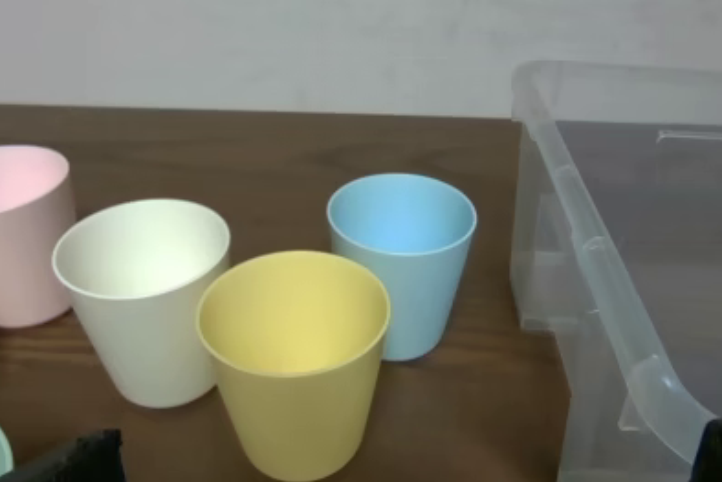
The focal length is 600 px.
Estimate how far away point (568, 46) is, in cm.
57.2
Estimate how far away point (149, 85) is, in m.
0.580
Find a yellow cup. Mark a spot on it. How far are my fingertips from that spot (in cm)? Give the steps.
Where the fingertips would meet: pixel (392, 455), depth ≈ 9.5 cm
Yellow cup: pixel (294, 310), depth ≈ 27.9 cm
Forward = object depth - fingertip depth = 27.9 - 9.5 = 18.4 cm
Right of the fingertips ≈ -4.8 cm
Down from the fingertips ≈ -0.3 cm
Total distance = √(forward² + right² + down²) = √(18.4² + (-4.8)² + (-0.3)²) = 19.0 cm
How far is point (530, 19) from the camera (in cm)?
55.6
